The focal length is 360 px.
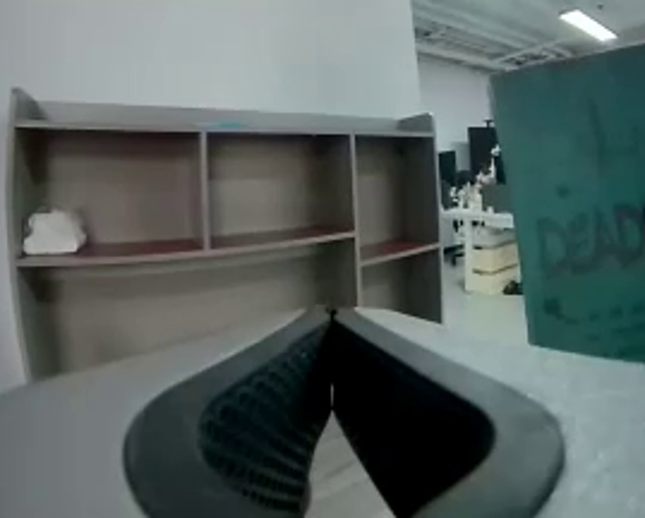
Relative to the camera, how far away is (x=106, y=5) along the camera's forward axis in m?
0.532

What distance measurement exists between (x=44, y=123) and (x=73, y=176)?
153 mm

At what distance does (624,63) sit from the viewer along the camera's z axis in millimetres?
175

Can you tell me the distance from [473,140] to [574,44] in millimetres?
2136

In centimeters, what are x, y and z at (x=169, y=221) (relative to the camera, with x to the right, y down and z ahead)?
(-30.6, -6.3, 69.9)

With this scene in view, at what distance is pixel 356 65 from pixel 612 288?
82.6 centimetres

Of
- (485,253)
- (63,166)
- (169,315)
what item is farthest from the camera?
(485,253)

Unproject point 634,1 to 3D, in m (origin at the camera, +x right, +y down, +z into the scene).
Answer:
(3.597, -2.561, 2.569)

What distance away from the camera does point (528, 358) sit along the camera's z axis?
0.079 metres

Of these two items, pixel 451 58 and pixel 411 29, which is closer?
pixel 411 29

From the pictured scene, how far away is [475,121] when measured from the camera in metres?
4.623

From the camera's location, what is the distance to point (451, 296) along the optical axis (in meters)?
3.357

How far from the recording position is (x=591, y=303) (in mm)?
220

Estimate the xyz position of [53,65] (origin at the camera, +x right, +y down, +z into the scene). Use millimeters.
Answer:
(-516, -325, 519)

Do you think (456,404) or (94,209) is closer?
(456,404)

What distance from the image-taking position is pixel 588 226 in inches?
8.27

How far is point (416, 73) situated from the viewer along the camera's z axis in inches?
37.22

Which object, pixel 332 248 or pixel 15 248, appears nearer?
pixel 15 248

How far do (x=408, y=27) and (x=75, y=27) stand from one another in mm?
893

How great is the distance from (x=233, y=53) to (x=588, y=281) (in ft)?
2.471

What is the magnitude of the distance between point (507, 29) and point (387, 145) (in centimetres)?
403.6

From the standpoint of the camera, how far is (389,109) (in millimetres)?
917

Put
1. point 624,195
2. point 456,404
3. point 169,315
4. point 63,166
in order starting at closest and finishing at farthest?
point 456,404, point 624,195, point 63,166, point 169,315
